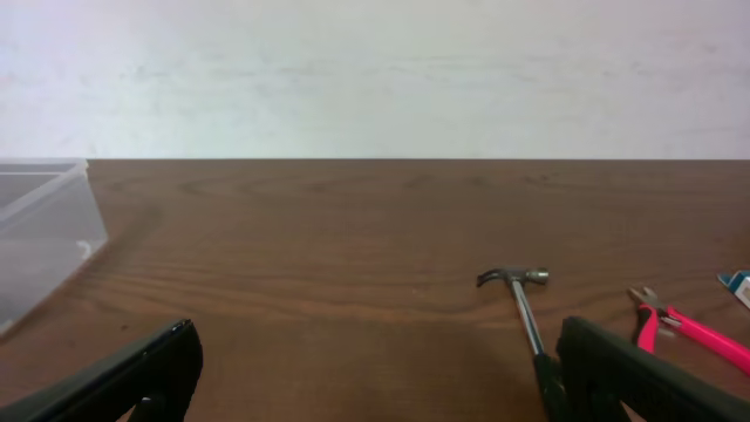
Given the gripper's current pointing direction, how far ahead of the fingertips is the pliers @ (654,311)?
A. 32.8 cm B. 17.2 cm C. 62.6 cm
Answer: B. 17.2 cm
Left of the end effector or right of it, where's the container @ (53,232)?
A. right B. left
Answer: B. left
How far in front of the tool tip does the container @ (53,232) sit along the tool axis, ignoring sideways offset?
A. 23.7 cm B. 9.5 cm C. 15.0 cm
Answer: A. 23.7 cm
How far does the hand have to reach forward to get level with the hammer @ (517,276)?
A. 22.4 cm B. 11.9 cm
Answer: A. 22.4 cm
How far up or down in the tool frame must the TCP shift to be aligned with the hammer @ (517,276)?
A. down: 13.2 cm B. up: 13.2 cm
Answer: A. down: 13.2 cm
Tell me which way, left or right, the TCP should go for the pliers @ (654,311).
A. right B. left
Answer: A. right
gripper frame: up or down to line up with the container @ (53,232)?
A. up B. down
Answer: B. down
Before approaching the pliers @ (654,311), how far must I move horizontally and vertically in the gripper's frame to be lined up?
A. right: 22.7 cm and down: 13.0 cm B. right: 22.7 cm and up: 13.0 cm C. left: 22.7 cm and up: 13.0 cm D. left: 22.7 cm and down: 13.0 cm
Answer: A. right: 22.7 cm and down: 13.0 cm
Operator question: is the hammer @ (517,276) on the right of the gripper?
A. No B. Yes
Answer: B. Yes
